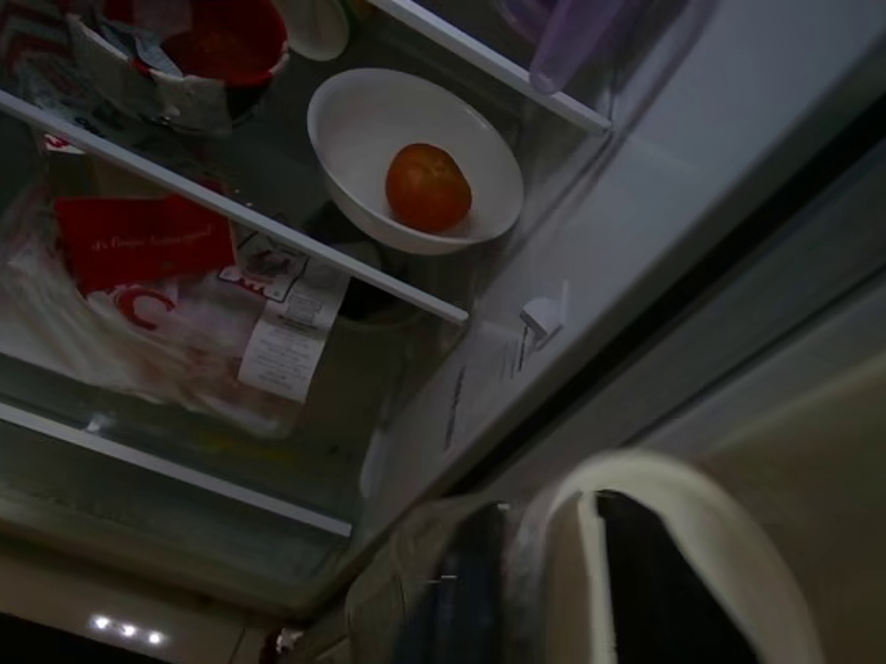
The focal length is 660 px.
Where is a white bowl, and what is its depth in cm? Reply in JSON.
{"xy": [357, 144], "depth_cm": 49.8}
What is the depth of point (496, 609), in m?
0.082
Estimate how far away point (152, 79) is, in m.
0.387
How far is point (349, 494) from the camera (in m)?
0.651
